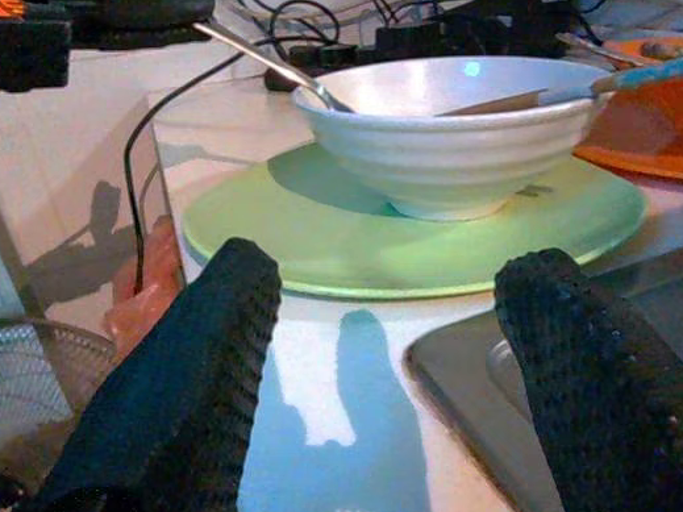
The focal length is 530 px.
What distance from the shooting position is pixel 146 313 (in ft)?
1.469

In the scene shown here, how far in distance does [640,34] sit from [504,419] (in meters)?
0.567

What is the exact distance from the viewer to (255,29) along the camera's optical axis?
717mm

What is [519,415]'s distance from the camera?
0.159 metres

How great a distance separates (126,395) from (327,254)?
0.187m

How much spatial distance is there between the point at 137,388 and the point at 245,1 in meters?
0.736

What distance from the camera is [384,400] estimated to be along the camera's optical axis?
17.4 cm

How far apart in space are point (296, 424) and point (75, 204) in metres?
0.701

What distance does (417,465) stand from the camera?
15.0 centimetres

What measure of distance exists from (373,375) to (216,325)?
0.393ft

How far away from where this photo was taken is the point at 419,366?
7.16 inches

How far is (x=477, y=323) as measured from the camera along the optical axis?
7.79 inches

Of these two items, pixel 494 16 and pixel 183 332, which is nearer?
pixel 183 332

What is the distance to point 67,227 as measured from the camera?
2.515 ft

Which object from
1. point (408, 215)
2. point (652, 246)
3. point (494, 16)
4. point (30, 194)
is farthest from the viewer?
point (30, 194)

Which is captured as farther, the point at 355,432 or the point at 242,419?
the point at 355,432

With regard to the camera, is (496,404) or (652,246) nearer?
(496,404)

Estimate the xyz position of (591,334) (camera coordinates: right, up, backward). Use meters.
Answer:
(0.035, -0.011, -0.072)

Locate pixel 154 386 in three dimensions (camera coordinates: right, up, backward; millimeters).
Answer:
(-22, -15, -63)

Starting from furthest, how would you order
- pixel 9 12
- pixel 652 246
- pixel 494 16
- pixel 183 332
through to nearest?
pixel 494 16
pixel 652 246
pixel 9 12
pixel 183 332

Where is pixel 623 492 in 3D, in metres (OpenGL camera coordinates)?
(0.035, -0.029, -0.065)

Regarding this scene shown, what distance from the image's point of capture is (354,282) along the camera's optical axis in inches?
8.70

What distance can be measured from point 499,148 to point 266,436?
0.446ft
